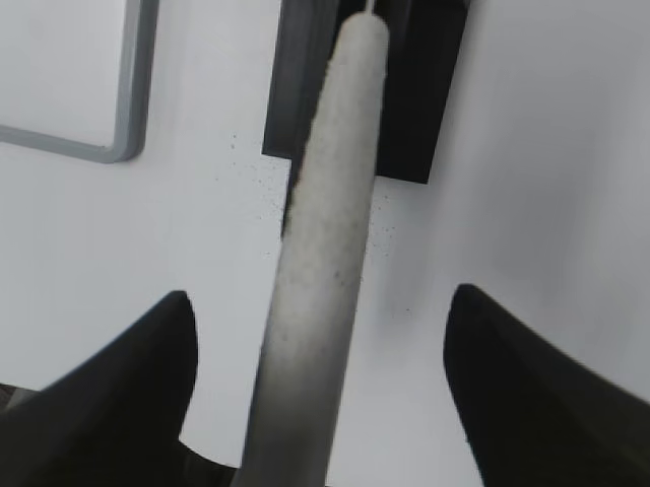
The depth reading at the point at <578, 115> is 222 mm.
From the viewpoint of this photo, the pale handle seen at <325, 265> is 96 mm away.
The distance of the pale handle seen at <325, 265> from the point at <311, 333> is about 14 mm.
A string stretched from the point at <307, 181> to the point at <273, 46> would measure 145 mm.
